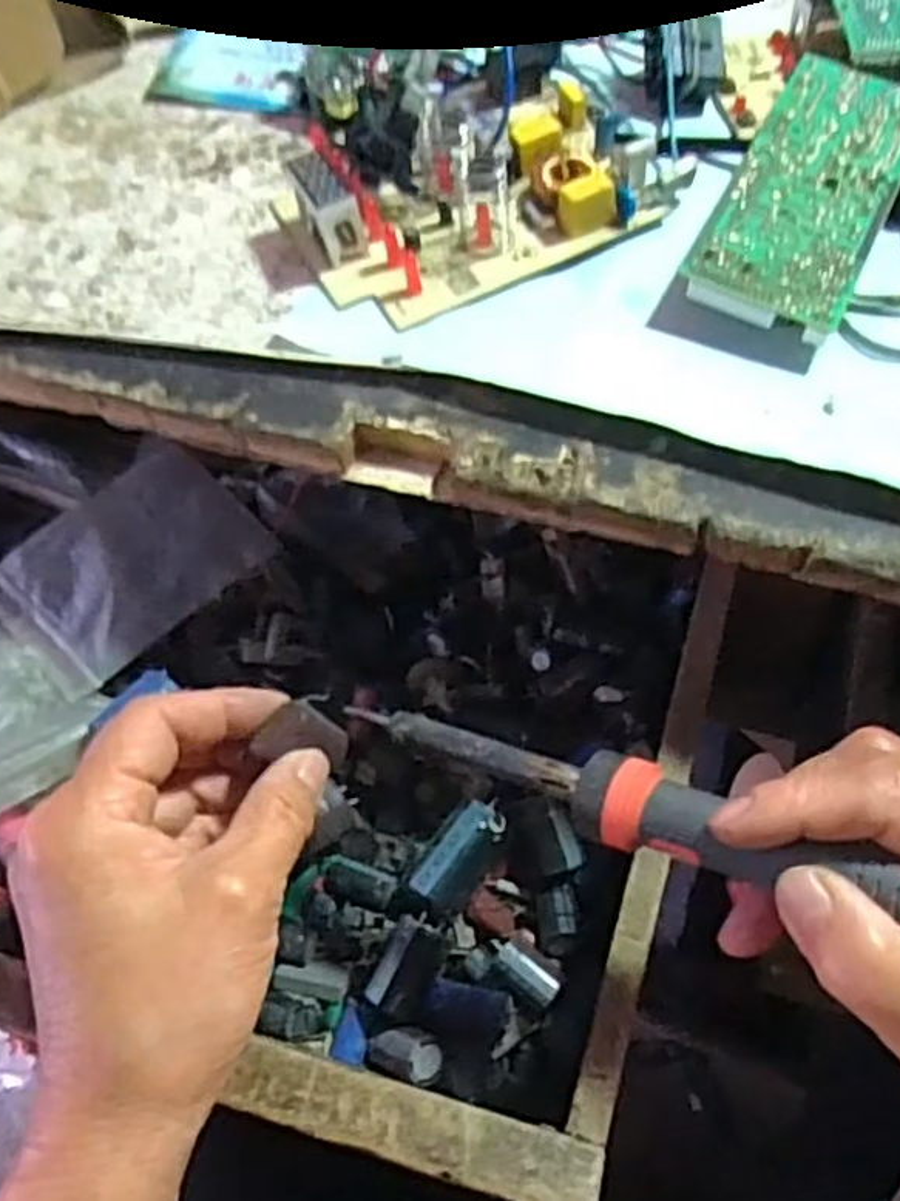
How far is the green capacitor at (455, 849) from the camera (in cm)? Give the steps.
Opposite edges: (495, 807), (424, 901)
True span ≈ 4.4 cm
Span in pixels = √((495 - 424)² + (901 - 807)²) = 118 px
Focal length ≈ 970 px
Distance from the camera = focal length · true span / span in pixels = 970 · 4.4 / 118 = 36.2 cm
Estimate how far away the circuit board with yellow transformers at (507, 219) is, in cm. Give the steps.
Opposite edges: (333, 305), (687, 163)
True span ≈ 13.7 cm
Span in pixels = √((687 - 333)² + (305 - 163)²) = 381 px
Distance from the camera = focal length · true span / span in pixels = 970 · 13.7 / 381 = 34.9 cm
